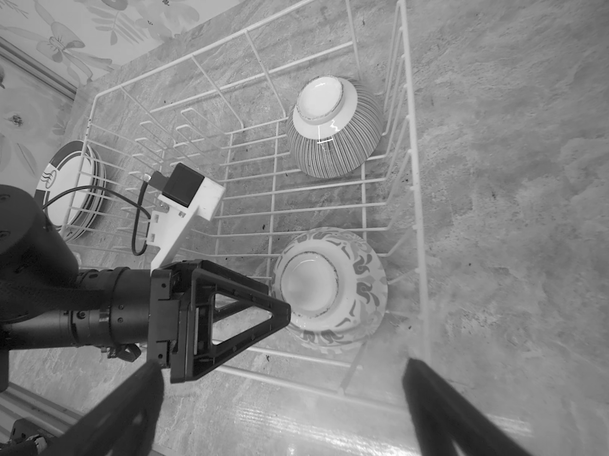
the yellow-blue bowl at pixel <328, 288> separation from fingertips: 12.1 cm
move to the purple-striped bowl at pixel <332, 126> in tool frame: 5.3 cm right / 5.7 cm up / 21.4 cm forward
